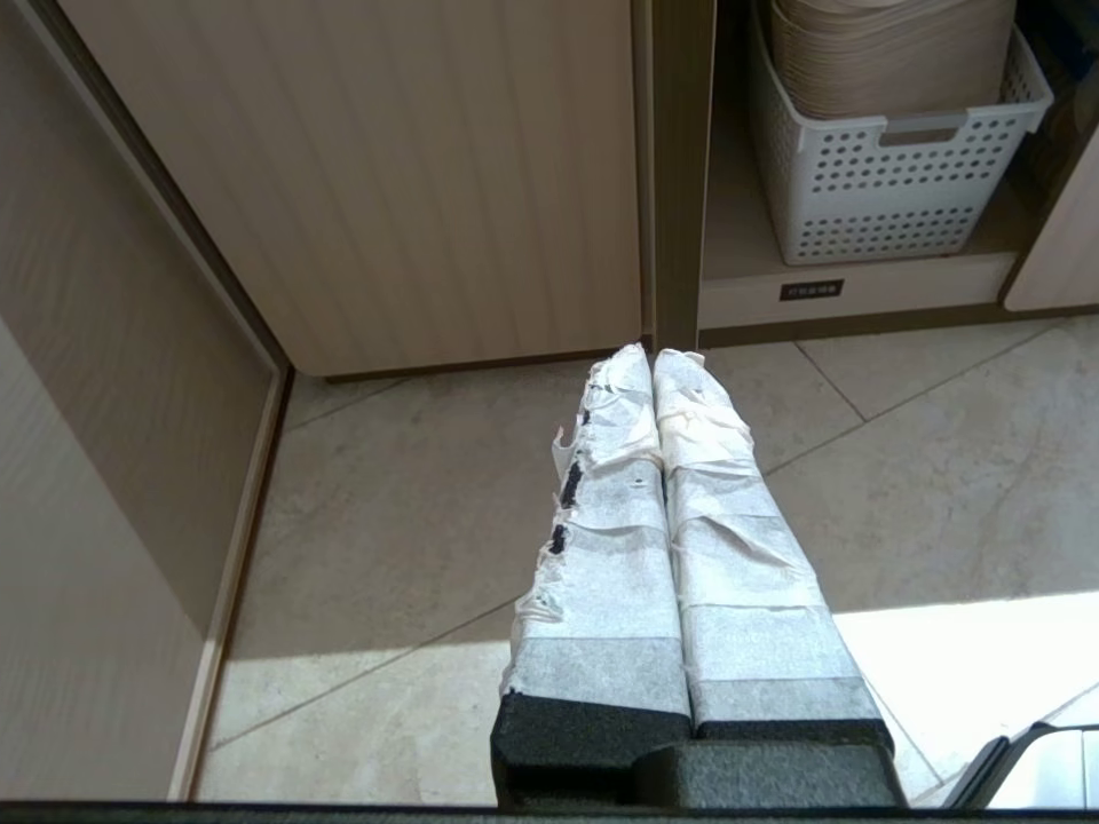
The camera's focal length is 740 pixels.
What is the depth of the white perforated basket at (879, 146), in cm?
78.6
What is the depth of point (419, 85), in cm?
60.2
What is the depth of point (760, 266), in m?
0.896
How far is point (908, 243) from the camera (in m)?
0.866
